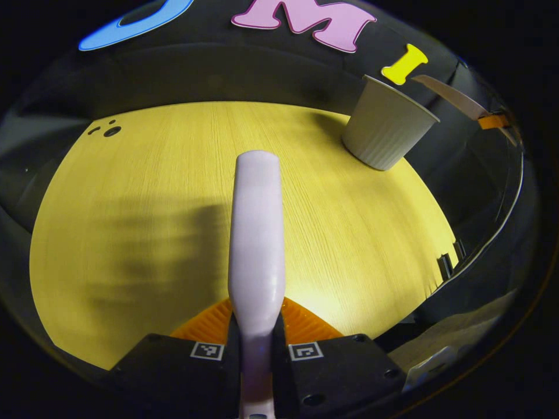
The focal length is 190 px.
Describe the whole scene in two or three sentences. A wide-angle view looks down on a yellow wood-grain tabletop with dark material around it. A pale, elongated object stands out in the middle foreground in front of the gripper, and a ribbed grey cup-like container sits toward the upper right. Colourful letter shapes in blue, pink and yellow are along the top.
How far would I have to move to get from the tabletop @ 144,191 to the point @ 257,233 in a straight line? Answer in a sentence. distance from the tabletop @ 144,191 to the point @ 257,233 is roughly 0.259 meters
the depth at the tabletop @ 144,191? Answer in a sentence. Judging by eye, the tabletop @ 144,191 is 0.256 meters from the camera.
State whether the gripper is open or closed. Closed around a pale, elongated object
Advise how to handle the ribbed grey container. Grasp it gently by its sides or rim and keep it upright so it doesn't tip over.
in the picture how much farther away pixel 338,243 is than the point @ 257,233
Answer in a sentence. Pixel 338,243 is farther from the camera than the point @ 257,233 by 0.174 meters.
I'd like the distance from the camera to pixel 319,197. Answer in a sentence. Looking through the camera, pixel 319,197 is about 0.342 meters away.
